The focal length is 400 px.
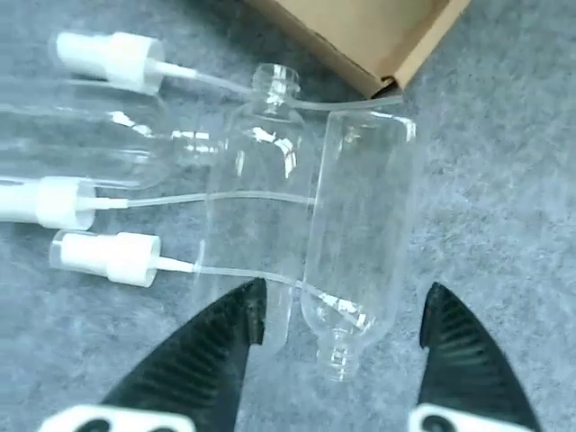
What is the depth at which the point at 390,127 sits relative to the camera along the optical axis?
18.9 cm

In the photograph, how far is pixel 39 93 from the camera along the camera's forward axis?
18.6cm

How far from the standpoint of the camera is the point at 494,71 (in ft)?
0.61

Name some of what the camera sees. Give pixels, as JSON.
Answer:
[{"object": "clear uncapped bottle", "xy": [360, 226]}]

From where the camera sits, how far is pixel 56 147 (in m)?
0.19

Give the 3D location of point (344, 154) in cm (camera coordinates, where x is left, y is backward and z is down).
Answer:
(-2.2, -19.0, -2.9)

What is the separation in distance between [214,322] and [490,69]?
6.54 inches

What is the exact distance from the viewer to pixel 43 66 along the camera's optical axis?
185 mm

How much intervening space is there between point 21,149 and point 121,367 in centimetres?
11.4

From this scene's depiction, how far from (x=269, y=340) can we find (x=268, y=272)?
0.112 feet

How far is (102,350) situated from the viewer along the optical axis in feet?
0.65

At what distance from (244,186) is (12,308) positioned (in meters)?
0.13

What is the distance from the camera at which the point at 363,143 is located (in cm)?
18.9

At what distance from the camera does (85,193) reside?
0.19m

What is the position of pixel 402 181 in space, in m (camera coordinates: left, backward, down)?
(-0.049, -0.191, -0.017)
